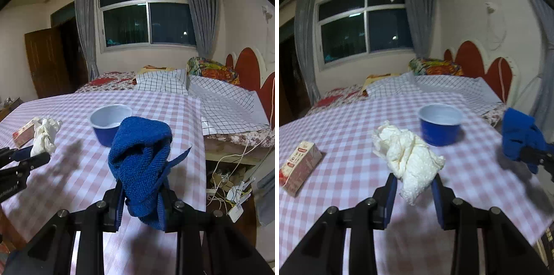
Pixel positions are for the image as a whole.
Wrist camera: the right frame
### Under 0.2 m from the camera, the tissue wad near column 408, row 156? Format: JSON
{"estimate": true}

### Under 0.5 m from the camera, the checked cloth near column 349, row 135? Format: JSON
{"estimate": true}

### Under 0.32 m from the camera, the blue bowl near column 440, row 125? Format: JSON
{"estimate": true}

